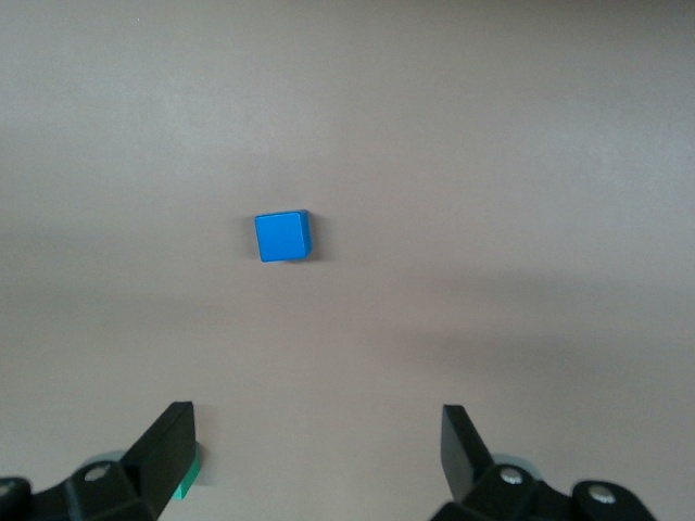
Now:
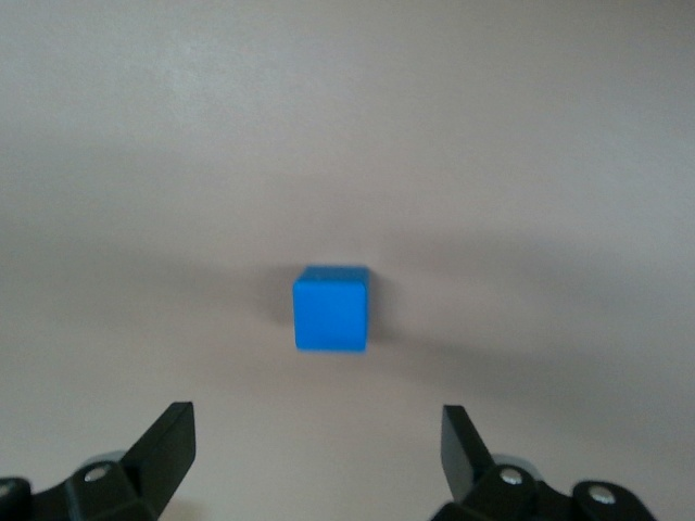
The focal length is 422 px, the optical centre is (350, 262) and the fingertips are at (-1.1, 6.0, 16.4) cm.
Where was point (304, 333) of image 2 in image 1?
[266, 249]
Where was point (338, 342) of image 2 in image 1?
[288, 252]
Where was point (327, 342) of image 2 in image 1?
[281, 253]
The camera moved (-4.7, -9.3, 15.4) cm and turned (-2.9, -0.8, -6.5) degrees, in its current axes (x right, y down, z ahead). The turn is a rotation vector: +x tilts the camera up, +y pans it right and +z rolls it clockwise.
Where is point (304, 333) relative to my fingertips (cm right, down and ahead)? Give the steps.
Same point in image 1: (266, 249)
Lens distortion: small
Without the rotation = (266, 249) rotated by (2.9, 0.8, 6.5) degrees = (275, 219)
Shift in y = 219 - 333 = -114 px
Pixels from centre = 219 - 262 = -43 px
Depth = (focal length * move down - pixels from centre * move ahead) / shift = (422 * (-9.3) - (-43) * 15.4) / (-114) = (-3924.6 - (-662.2)) / (-114) = -3262.4 / (-114) = 28.6 cm
Right of the camera = (x - centre x) * depth / focal length = (304 - 350) * 28.6 / 422 = -3.1 cm
Down from the camera = (y - centre y) * depth / focal length = (333 - 262) * 28.6 / 422 = 4.8 cm
Offset = (right, down, depth) - fingertips = (-3.1, 4.8, 28.6) - (-1.1, 6.0, 16.4) = (-2.0, -1.2, 12.2) cm
Is that point where the fingertips would close? no
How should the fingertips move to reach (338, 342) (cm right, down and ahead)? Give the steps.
Same point in image 1: (288, 252)
Lens distortion: small
Without the rotation = (288, 252) rotated by (2.9, 0.8, 6.5) degrees = (297, 224)
Shift in y = 224 - 342 = -118 px
Pixels from centre = 224 - 262 = -38 px
Depth = (focal length * move down - pixels from centre * move ahead) / shift = (422 * (-9.3) - (-38) * 15.4) / (-118) = (-3924.6 - (-585.2)) / (-118) = -3339.4 / (-118) = 28.3 cm
Right of the camera = (x - centre x) * depth / focal length = (338 - 350) * 28.3 / 422 = -0.8 cm
Down from the camera = (y - centre y) * depth / focal length = (342 - 262) * 28.3 / 422 = 5.4 cm
Offset = (right, down, depth) - fingertips = (-0.8, 5.4, 28.3) - (-1.1, 6.0, 16.4) = (0.3, -0.6, 11.9) cm
Is that point where the fingertips would close? no
